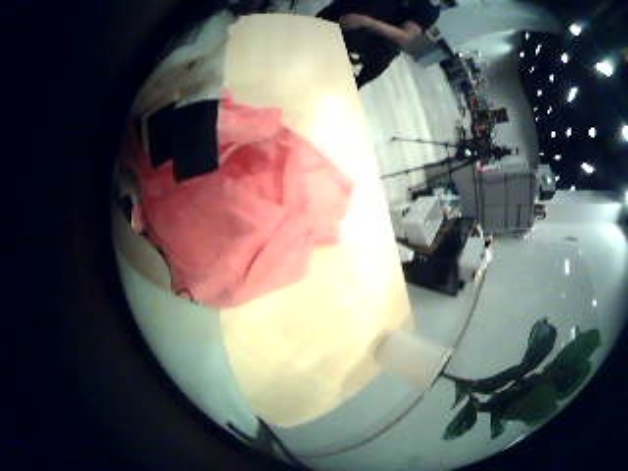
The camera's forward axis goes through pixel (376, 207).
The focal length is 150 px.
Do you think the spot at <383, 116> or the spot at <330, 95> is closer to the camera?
The spot at <330, 95>.
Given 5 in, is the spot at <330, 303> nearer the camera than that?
No.
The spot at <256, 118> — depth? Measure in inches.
Roughly 5.8 in.
